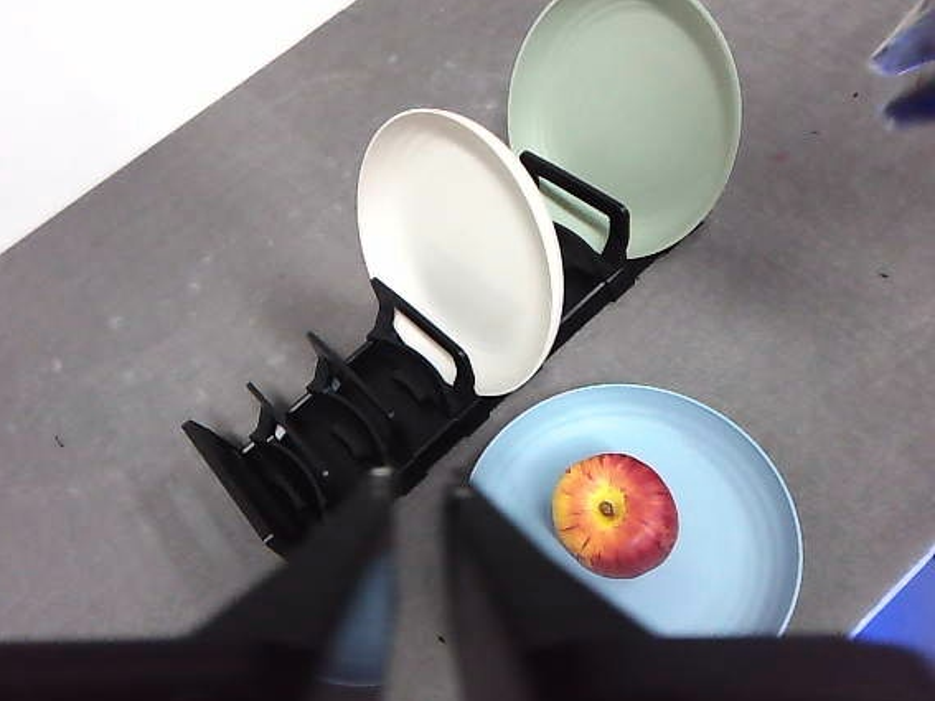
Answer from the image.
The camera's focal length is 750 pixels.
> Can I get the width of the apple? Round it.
about 7 cm
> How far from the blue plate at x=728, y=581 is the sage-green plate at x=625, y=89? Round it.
about 34 cm
